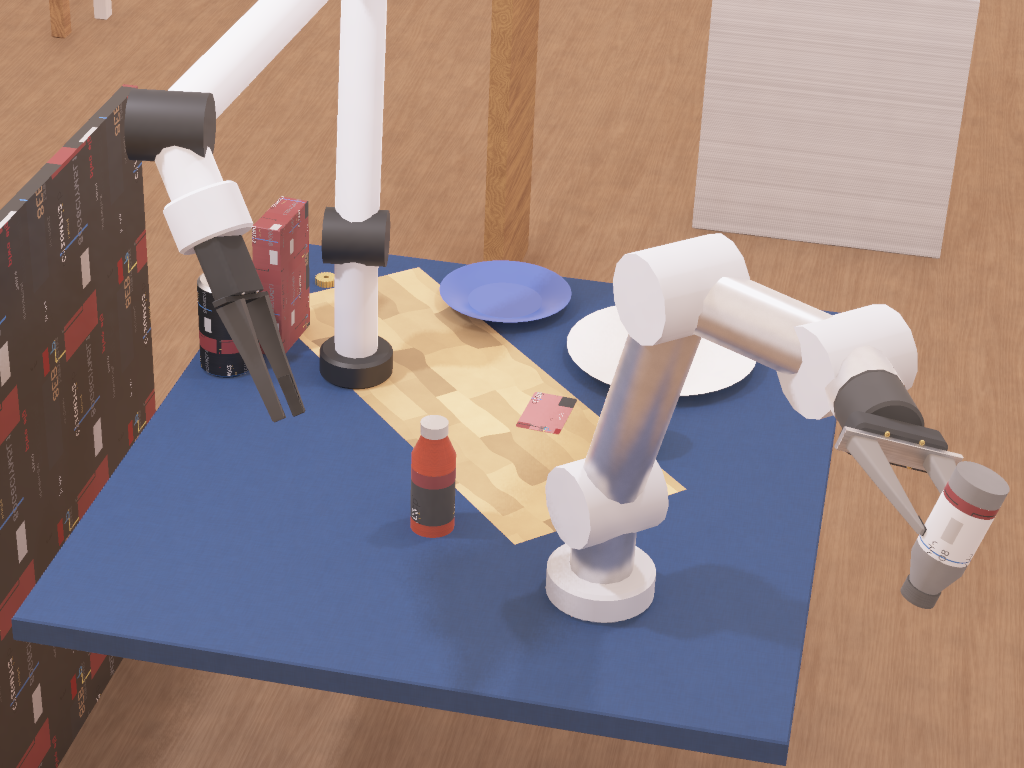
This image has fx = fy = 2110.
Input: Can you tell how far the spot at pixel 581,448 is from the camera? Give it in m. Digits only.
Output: 2.47
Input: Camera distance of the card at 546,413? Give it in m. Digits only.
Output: 2.53
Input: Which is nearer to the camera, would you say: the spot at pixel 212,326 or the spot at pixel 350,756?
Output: spot at pixel 212,326
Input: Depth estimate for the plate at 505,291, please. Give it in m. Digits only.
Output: 2.79
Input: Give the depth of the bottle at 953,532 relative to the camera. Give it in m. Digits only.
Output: 1.66
